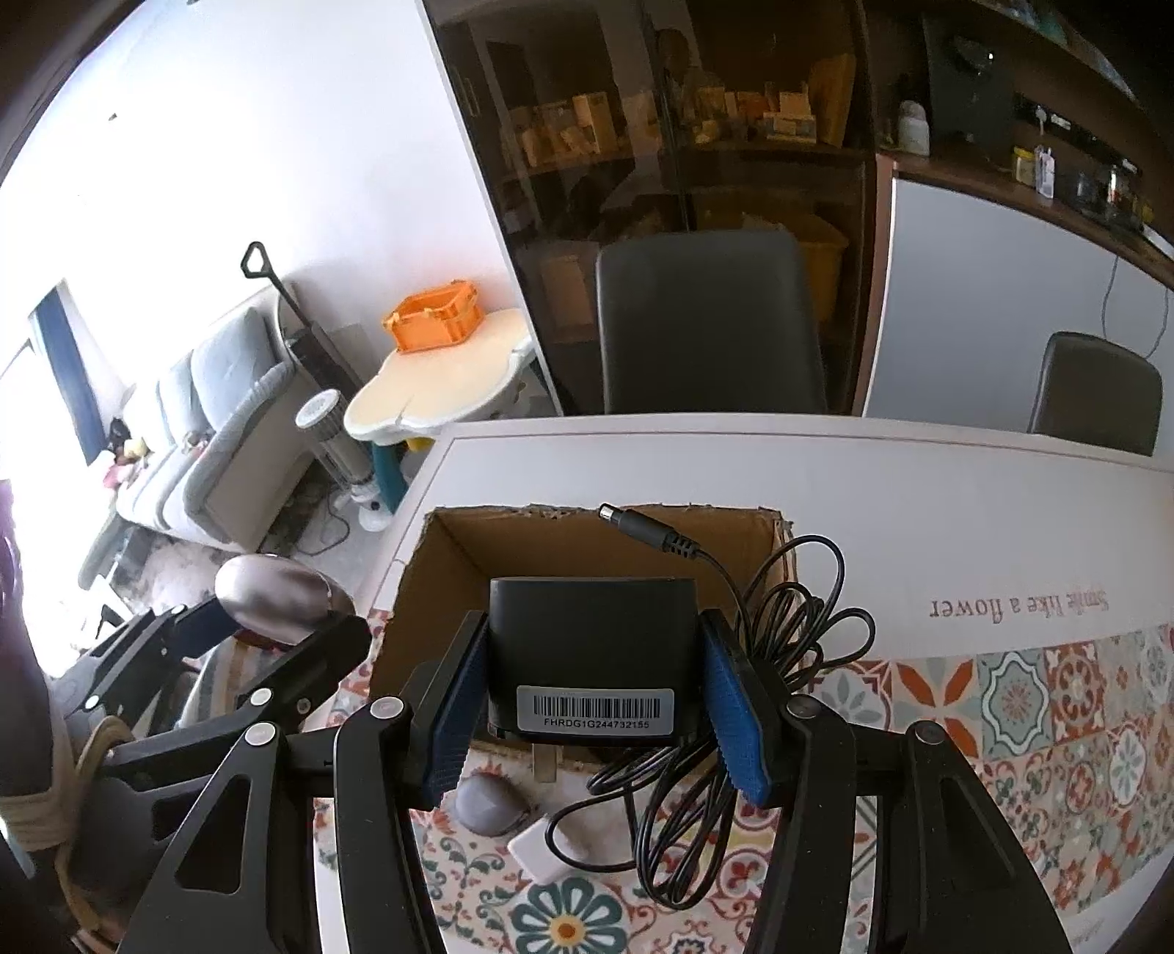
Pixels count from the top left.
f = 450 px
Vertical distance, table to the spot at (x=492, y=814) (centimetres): 2.6
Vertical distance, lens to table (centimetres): 35.5
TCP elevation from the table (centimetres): 23.5
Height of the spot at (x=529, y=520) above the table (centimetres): 14.5
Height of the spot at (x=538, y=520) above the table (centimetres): 14.5
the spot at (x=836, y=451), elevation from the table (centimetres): 0.0
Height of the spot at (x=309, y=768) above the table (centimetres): 29.2
